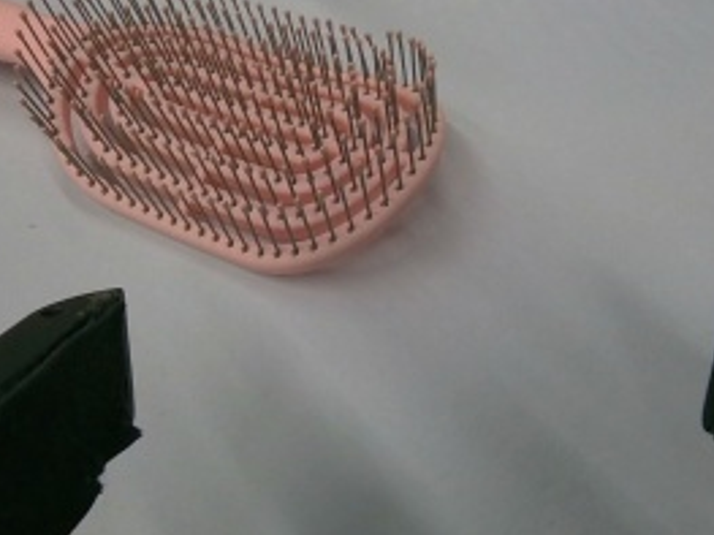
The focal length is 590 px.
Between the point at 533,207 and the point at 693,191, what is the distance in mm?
42

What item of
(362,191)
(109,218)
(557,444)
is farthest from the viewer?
(109,218)

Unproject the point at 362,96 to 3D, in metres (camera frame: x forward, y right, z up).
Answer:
(0.169, 0.002, 0.049)

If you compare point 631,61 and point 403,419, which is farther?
point 631,61

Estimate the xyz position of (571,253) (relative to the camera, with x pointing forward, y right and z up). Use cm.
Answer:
(15.0, 5.4, 0.3)

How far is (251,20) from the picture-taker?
20.9cm

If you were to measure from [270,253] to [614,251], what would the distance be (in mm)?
87

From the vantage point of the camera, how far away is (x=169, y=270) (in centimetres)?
15.9

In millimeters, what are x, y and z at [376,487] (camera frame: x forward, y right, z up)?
(125, 4, -47)

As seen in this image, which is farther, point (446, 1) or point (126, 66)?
point (446, 1)

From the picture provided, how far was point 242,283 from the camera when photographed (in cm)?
15.4

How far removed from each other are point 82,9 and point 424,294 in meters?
0.176

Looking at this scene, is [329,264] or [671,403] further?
[329,264]

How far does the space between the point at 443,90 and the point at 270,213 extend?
7.1 cm

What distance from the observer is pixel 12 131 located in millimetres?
193

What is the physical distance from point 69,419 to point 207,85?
0.132m

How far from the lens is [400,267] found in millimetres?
152

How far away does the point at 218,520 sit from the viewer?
0.125 metres

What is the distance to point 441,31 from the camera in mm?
197

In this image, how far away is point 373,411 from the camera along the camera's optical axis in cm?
13.4

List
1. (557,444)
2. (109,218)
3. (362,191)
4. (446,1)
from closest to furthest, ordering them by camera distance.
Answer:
(557,444), (362,191), (109,218), (446,1)

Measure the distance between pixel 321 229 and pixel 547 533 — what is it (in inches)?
3.29

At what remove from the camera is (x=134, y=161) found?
16.4 centimetres
